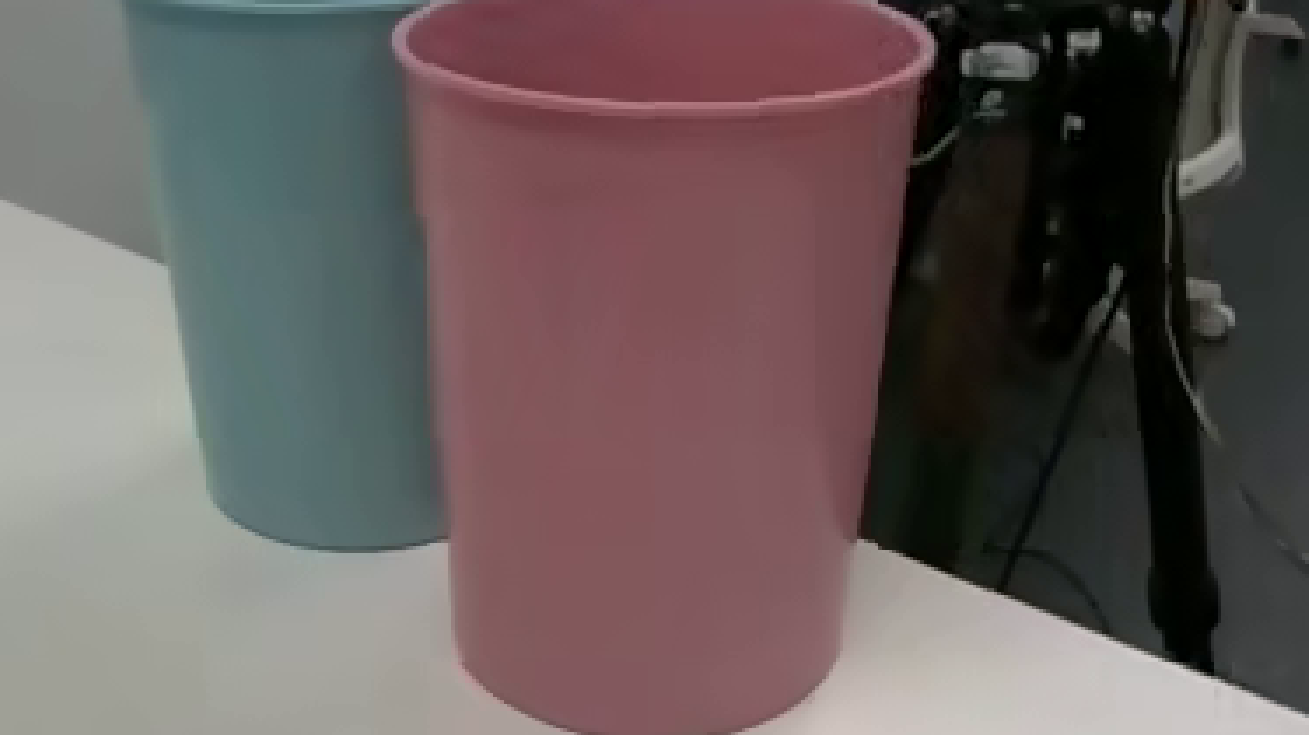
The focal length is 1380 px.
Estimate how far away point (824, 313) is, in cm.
40.0
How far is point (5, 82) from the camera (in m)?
1.623
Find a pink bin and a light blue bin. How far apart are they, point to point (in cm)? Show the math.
Pink bin: pixel (663, 372), depth ≈ 39.4 cm
Light blue bin: pixel (285, 232), depth ≈ 49.4 cm
Offset in the image plane ≈ 14.1 cm
Depth offset = 49.4 − 39.4 = 10.0 cm
Total distance = √(offset in the image plane² + depth offset²) = √(14.1² + 10.0²) = 17.3 cm
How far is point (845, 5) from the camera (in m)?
0.457
